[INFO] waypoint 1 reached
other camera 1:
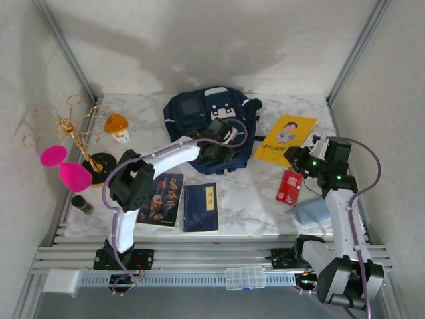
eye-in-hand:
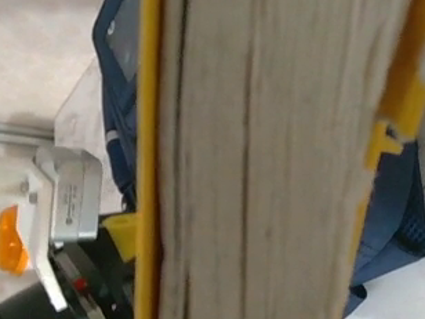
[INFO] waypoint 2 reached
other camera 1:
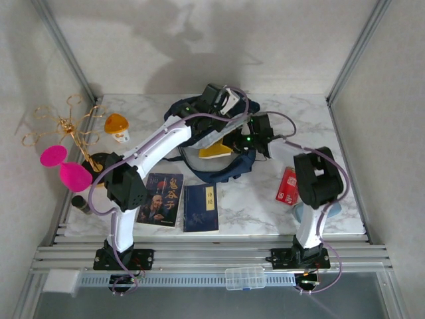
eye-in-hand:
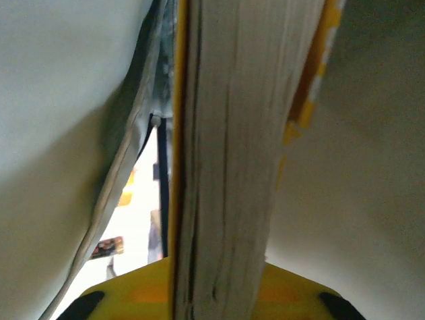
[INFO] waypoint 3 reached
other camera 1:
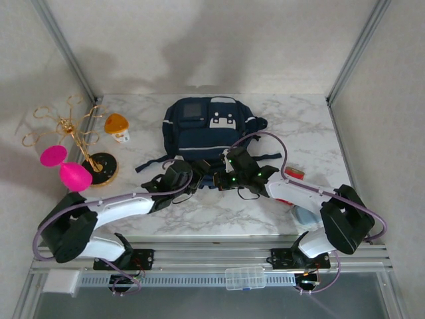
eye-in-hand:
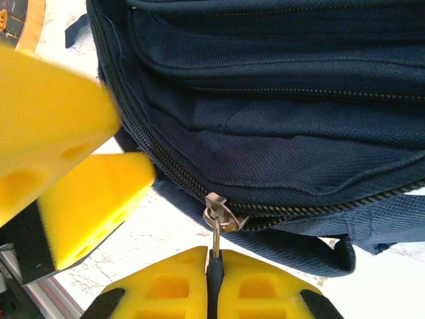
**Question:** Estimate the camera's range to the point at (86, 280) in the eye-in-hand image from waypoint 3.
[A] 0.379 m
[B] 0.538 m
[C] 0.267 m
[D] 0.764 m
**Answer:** C

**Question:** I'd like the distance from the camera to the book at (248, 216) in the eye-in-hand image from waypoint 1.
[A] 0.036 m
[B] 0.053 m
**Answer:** B

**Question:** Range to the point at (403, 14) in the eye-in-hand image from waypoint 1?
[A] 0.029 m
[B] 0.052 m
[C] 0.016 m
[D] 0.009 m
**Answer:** B

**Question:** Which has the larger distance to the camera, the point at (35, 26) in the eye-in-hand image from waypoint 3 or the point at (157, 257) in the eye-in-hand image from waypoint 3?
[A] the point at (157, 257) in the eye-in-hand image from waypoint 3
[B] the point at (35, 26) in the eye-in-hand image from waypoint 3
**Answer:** B

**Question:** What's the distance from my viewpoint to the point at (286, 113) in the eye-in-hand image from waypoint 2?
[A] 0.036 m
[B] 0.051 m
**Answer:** B

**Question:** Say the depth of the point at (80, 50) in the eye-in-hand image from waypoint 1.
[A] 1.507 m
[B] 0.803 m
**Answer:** B

